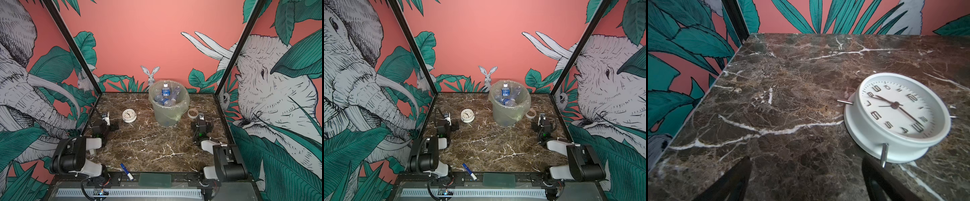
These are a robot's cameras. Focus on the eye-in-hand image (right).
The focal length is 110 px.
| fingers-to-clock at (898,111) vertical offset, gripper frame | up: 6 mm |
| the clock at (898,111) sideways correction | right: 122 mm |
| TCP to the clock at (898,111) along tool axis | 60 mm |
